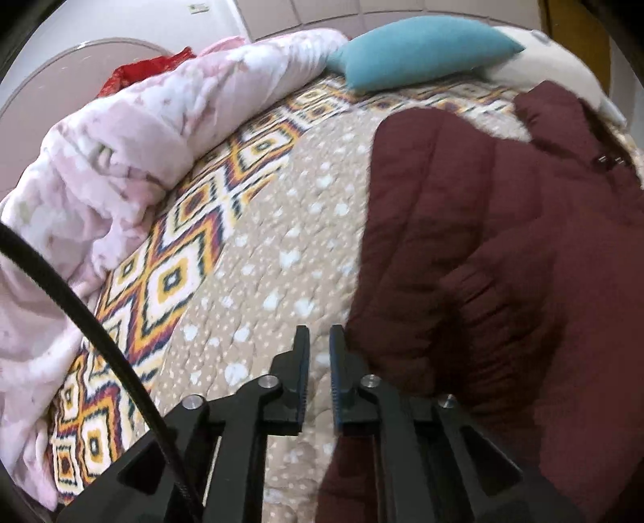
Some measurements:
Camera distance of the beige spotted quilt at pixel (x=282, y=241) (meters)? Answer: 0.207 meters
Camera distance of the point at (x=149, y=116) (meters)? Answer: 0.249 meters
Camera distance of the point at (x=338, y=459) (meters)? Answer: 0.089 meters
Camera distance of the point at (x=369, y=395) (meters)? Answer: 0.073 meters
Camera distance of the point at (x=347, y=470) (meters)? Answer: 0.083 meters
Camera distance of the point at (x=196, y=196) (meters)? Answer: 0.322 meters
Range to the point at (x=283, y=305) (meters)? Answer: 0.169 meters
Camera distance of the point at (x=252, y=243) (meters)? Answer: 0.215 meters
